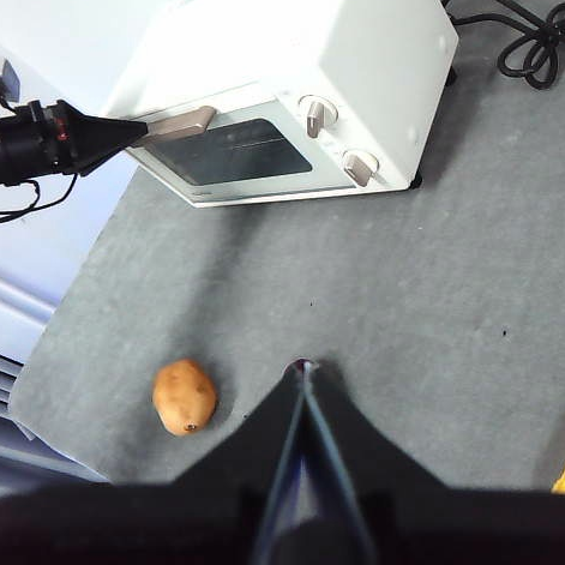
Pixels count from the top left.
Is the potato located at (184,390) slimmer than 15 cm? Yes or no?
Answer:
Yes.
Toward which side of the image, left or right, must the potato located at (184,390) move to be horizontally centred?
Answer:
Right.
